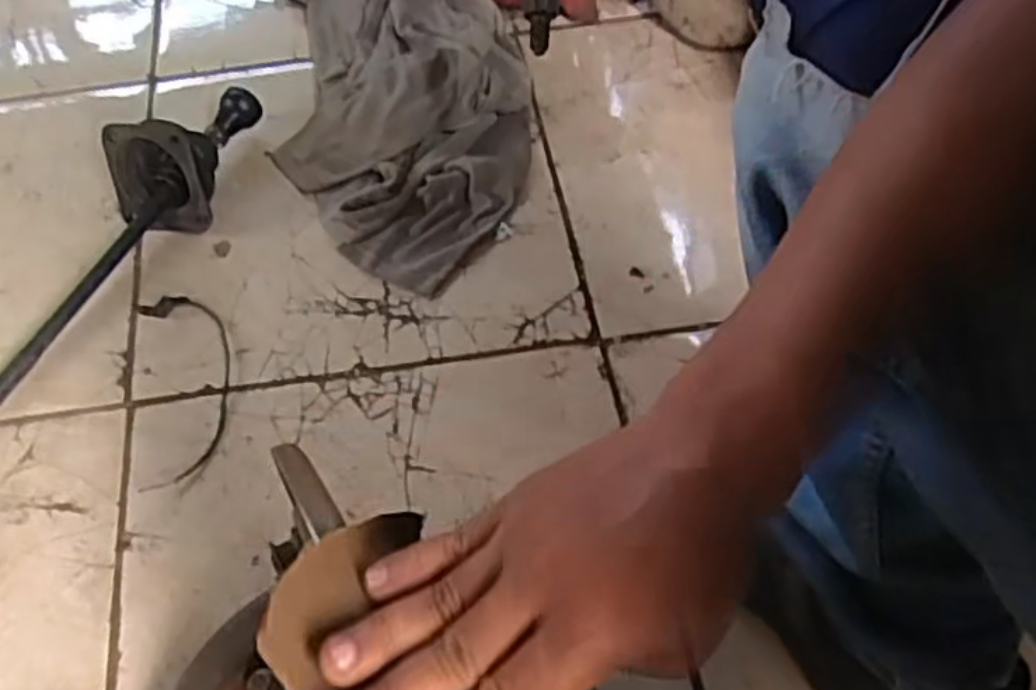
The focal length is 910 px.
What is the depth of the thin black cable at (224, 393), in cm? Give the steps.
Edges: (166, 294), (195, 478)
True size ≈ 16.2 cm
Size in pixels = √((195 − 166)² + (478 − 294)²) = 186 px
Distance = focal length × true size ÷ size in pixels = 910 × 16.2 ÷ 186 = 79.3 cm
